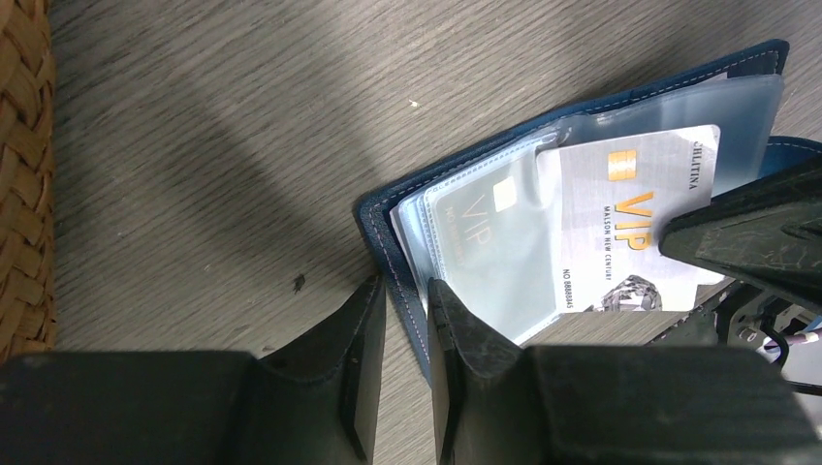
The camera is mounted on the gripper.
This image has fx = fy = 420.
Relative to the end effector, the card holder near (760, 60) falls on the right.
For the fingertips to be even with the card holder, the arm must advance six centimetres.
